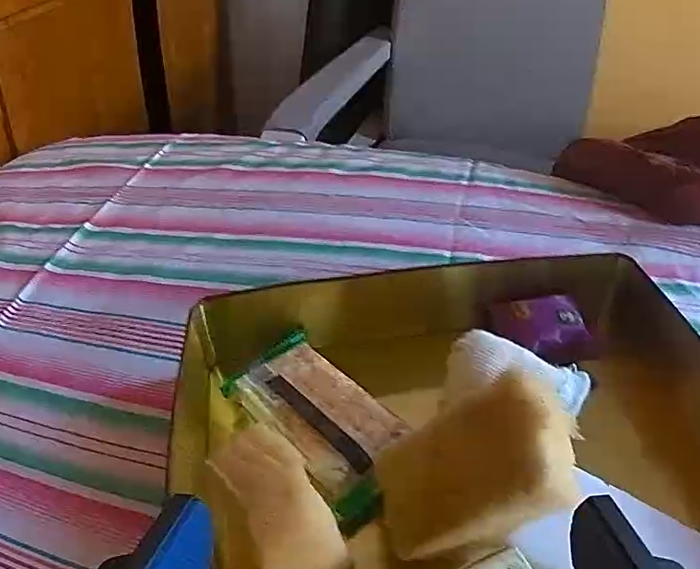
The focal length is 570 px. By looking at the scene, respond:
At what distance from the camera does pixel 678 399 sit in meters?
0.291

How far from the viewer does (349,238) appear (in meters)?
0.449

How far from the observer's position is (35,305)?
0.395 metres

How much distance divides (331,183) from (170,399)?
270 millimetres

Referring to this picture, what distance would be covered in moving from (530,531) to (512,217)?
0.303m

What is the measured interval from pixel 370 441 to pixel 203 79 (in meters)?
1.216

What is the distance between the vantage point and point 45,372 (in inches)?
13.36

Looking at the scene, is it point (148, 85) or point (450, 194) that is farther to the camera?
point (148, 85)

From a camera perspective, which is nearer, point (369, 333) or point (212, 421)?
point (212, 421)

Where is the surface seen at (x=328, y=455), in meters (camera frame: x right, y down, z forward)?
(-0.011, 0.081, 0.260)

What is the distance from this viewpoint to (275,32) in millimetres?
1352

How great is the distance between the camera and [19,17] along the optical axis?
2.351ft

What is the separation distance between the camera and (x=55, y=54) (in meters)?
0.825

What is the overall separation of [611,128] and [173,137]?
75.1 centimetres

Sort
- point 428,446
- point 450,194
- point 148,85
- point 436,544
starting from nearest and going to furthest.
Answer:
1. point 436,544
2. point 428,446
3. point 450,194
4. point 148,85

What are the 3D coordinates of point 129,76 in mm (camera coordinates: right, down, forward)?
(-449, -428, 1039)

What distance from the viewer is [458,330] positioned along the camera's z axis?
35.8cm

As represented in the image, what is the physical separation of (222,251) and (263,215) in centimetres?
6.0

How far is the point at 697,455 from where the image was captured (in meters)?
0.268

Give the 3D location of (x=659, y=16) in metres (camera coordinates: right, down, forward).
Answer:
(0.534, -0.497, 0.821)

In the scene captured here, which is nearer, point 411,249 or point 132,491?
point 132,491

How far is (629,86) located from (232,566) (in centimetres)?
99.1

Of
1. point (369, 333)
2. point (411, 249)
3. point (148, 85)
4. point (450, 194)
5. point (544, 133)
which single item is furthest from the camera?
point (148, 85)
